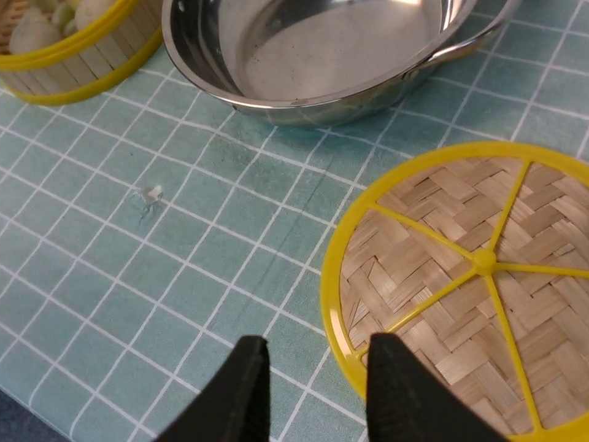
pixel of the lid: (536, 221)
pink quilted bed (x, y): Not in this picture
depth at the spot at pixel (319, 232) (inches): 16.9
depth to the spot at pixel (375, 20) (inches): 19.4
